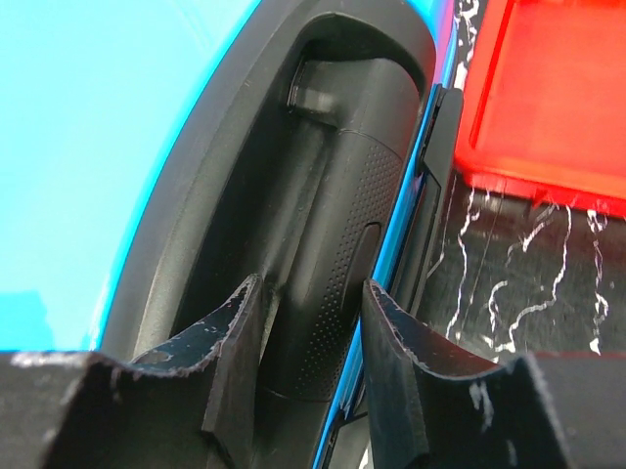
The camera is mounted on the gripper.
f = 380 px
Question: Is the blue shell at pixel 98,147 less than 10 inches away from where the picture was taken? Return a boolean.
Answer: true

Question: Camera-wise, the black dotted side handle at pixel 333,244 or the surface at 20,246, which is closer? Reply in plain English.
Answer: Comparing the black dotted side handle at pixel 333,244 and the surface at 20,246, the smaller distance from the camera belongs to the black dotted side handle at pixel 333,244.

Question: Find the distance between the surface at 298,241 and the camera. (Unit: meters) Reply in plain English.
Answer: The surface at 298,241 has a depth from the camera of 0.142 meters.

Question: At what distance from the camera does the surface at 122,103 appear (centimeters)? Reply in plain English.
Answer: The surface at 122,103 lies at roughly 16.3 centimeters from the camera.

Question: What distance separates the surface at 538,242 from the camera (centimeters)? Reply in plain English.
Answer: The surface at 538,242 has a depth from the camera of 30.9 centimeters.

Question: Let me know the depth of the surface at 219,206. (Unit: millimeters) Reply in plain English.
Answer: The z-distance from the camera to the surface at 219,206 is 130 millimeters.

